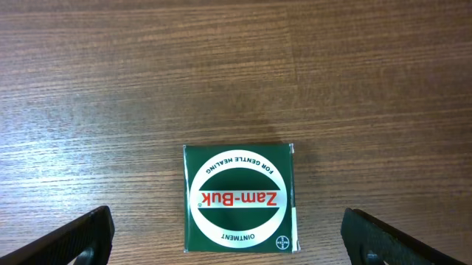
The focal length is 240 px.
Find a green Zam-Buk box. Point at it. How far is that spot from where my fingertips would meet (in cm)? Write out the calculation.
Where the fingertips would meet: at (233, 219), depth ≈ 9.5 cm
Green Zam-Buk box: at (240, 199), depth ≈ 14.4 cm
Ahead = object depth - fingertip depth = 14.4 - 9.5 = 4.9 cm
Right of the fingertips ≈ 0.4 cm
Down from the fingertips ≈ 0.6 cm
Distance = √(ahead² + right² + down²) = √(4.9² + 0.4² + 0.6²) = 5.0 cm
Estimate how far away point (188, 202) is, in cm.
14.7
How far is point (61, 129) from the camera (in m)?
0.176
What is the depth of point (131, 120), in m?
0.175
